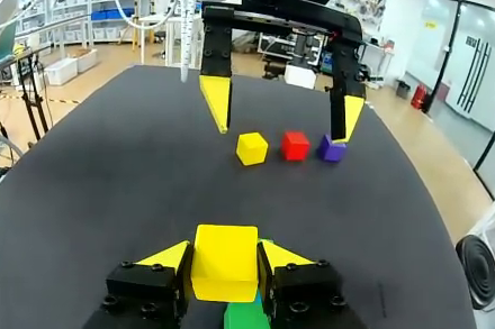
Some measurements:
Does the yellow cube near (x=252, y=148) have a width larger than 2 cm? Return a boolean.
true
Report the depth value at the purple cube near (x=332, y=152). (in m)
Roughly 0.343 m from the viewpoint.
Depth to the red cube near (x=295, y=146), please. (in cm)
32.8 cm, roughly.
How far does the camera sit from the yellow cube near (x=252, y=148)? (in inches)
Looks like 12.1 in.
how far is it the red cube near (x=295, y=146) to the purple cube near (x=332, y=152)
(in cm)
That's roughly 6.7 cm.
